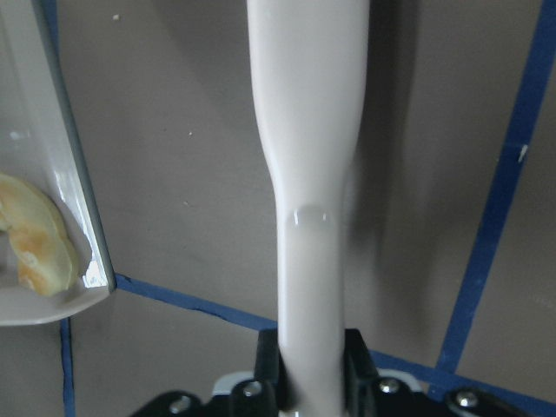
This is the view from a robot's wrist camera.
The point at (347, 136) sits 14 cm from the camera.
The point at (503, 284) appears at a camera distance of 18 cm.
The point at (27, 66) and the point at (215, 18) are 12 cm apart.
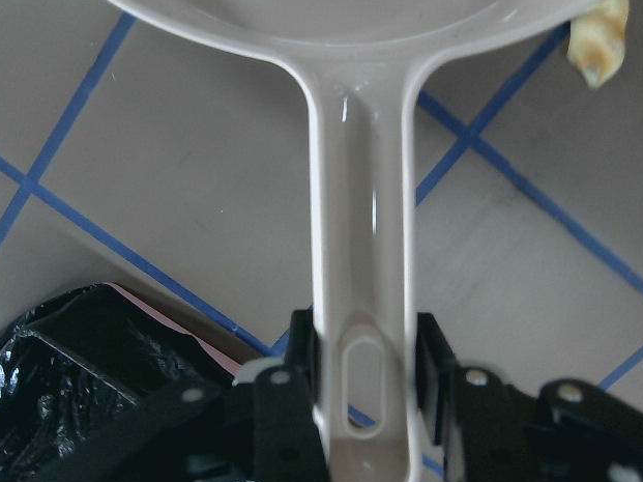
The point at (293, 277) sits 38 cm from the camera.
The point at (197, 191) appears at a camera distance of 36 cm.
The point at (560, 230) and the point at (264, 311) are 24 cm apart.
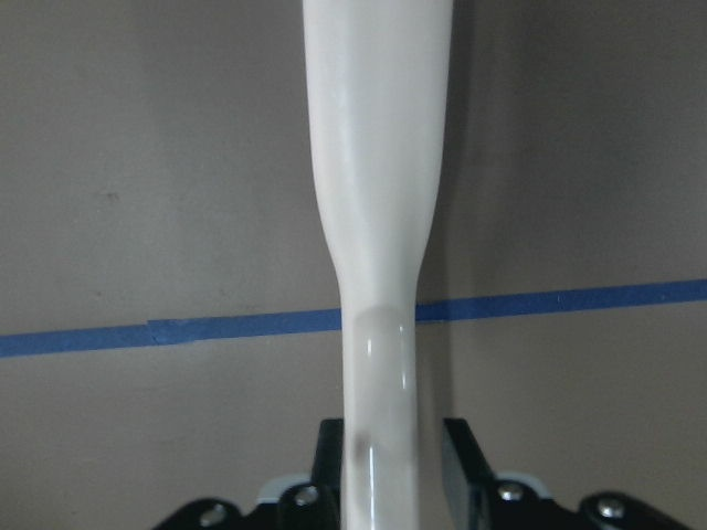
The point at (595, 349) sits 23 cm from the camera.
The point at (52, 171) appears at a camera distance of 19 cm.
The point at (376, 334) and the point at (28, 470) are 19 cm apart.
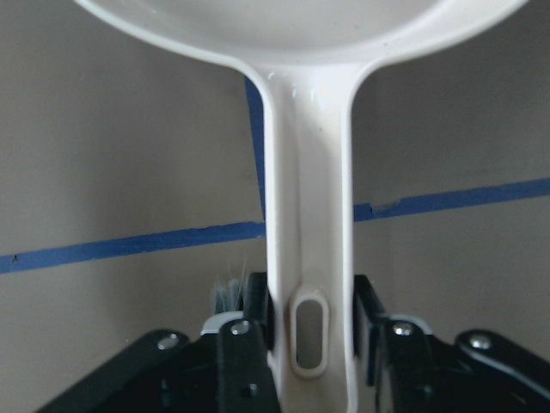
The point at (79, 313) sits 21 cm from the camera.
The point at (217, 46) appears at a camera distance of 16 cm.
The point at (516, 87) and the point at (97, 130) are 22 cm apart.
